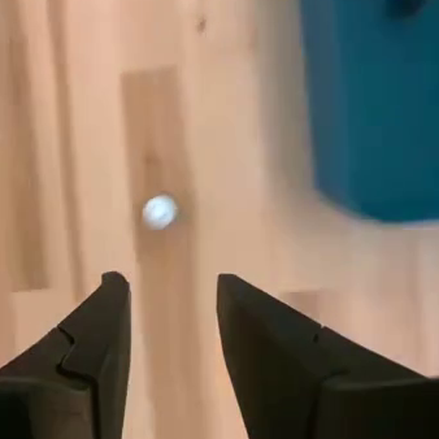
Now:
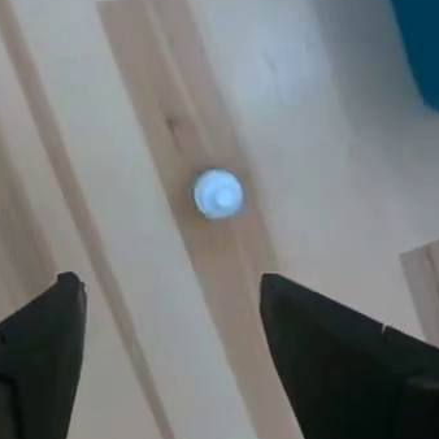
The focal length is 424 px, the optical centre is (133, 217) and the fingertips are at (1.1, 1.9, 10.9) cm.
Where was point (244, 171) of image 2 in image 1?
[187, 204]
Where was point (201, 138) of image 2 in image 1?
[164, 175]
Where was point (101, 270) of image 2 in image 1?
[75, 243]
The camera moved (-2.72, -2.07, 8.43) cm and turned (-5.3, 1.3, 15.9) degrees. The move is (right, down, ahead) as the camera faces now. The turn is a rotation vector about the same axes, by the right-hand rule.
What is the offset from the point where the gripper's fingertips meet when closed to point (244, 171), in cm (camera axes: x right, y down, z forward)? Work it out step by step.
In image 1: (187, 204)
Lens distortion: small
Corrected for the turn = (187, 204) rotated by (5.3, -1.3, -15.9) degrees = (167, 152)
Shift in x = 167 - 244 = -77 px
Pixels from centre = 167 - 133 = 34 px
Depth = (focal length × move right - pixels from centre × move ahead) / shift = (424 × (-2.72) - 34 × 8.43) / (-77) = (-1153.28 - 286.62) / (-77) = -1439.9 / (-77) = 18.7 cm
Right of the camera = (x - centre x) × depth / focal length = (244 - 133) × 18.7 / 424 = 4.9 cm
Down from the camera = (y - centre y) × depth / focal length = (171 - 217) × 18.7 / 424 = -2.0 cm
Offset = (right, down, depth) - fingertips = (4.9, -2.0, 18.7) - (1.1, 1.9, 10.9) = (3.8, -3.9, 7.8) cm
Is that point where the fingertips would close? no
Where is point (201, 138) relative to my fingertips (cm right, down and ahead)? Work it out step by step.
In image 1: (164, 175)
Lens distortion: small
Corrected for the turn = (164, 175) rotated by (5.3, -1.3, -15.9) degrees = (137, 130)
Shift in x = 137 - 201 = -64 px
Pixels from centre = 137 - 133 = 4 px
Depth = (focal length × move right - pixels from centre × move ahead) / shift = (424 × (-2.72) - 4 × 8.43) / (-64) = (-1153.28 - 33.72) / (-64) = -1187 / (-64) = 18.5 cm
Right of the camera = (x - centre x) × depth / focal length = (201 - 133) × 18.5 / 424 = 3.0 cm
Down from the camera = (y - centre y) × depth / focal length = (138 - 217) × 18.5 / 424 = -3.4 cm
Offset = (right, down, depth) - fingertips = (3.0, -3.4, 18.5) - (1.1, 1.9, 10.9) = (1.9, -5.3, 7.6) cm
Is that point where the fingertips would close? no
